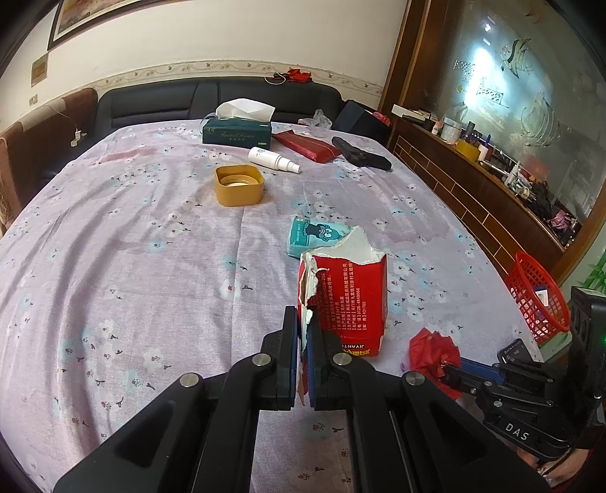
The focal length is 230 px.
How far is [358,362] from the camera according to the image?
7.6 centimetres

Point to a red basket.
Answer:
(538, 296)

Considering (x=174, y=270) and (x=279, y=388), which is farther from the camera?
(x=174, y=270)

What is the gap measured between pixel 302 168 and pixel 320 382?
395mm

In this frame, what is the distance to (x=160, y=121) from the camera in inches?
44.01

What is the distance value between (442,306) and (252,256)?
22.3 centimetres

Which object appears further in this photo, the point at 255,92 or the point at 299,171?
the point at 255,92

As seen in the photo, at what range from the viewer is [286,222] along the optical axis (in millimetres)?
287

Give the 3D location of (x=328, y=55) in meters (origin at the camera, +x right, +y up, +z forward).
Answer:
(0.192, 1.433, 1.238)

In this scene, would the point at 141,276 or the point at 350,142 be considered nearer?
the point at 141,276

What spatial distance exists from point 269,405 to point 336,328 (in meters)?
0.081

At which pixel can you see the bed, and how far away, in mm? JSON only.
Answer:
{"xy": [152, 266], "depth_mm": 197}

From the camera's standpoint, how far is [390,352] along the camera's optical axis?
182 mm

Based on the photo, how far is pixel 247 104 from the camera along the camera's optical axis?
0.417 m

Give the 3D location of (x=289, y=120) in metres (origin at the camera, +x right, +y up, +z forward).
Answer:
(-0.080, 0.831, 1.300)

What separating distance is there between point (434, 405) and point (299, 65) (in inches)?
72.82

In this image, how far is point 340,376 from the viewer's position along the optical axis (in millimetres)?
73

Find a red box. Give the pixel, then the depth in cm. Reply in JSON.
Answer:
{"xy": [347, 300], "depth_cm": 13.4}

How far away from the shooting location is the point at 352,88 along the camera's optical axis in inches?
56.26

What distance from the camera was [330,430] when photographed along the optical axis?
12.8cm
